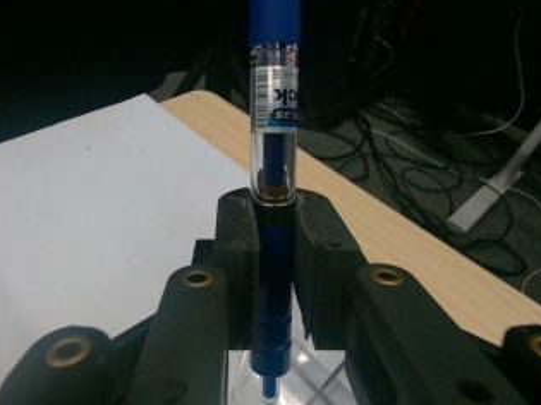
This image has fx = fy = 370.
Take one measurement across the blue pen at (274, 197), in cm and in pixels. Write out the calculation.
Physical size ≈ 1.1 cm
Edges: (253, 197), (294, 198)
Size in pixels = sqrt((294 - 253)^2 + (198 - 197)^2) = 41 px
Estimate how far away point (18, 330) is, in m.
0.250
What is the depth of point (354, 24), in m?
1.243
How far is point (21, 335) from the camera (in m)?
0.248
